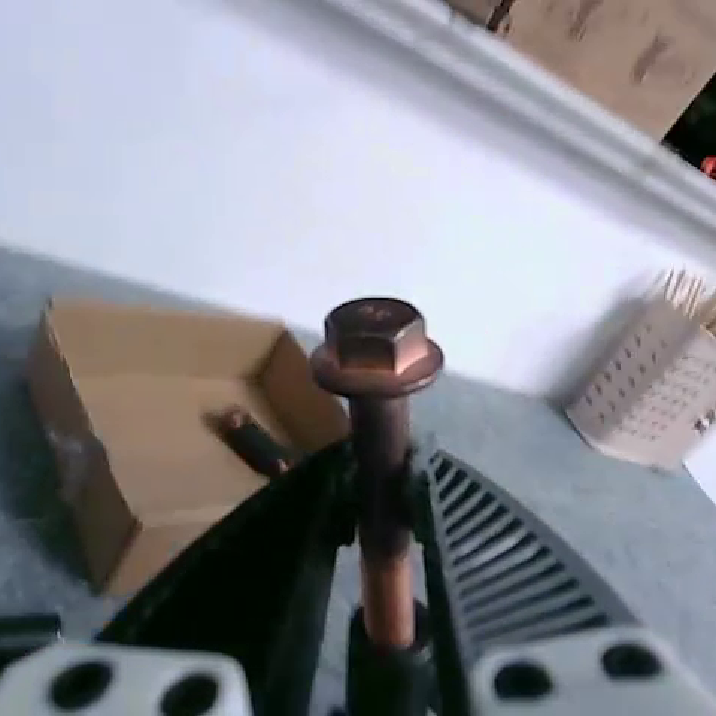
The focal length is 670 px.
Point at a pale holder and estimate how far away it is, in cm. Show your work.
Position in the image: (664, 373)
Edges: (616, 457), (712, 335)
Size in the image = sqrt((712 - 616)**2 + (457 - 335)**2) = 155 px
True size ~ 16.1 cm
Depth = focal length * true size / size in the image = 670 * 16.1 / 155 = 69.6 cm
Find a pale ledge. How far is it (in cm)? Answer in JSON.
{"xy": [554, 112], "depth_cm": 49.4}
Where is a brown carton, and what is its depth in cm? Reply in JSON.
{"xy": [613, 38], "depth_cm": 46.7}
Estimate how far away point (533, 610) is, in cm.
8.4
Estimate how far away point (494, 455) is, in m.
0.58
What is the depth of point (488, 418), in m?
0.63
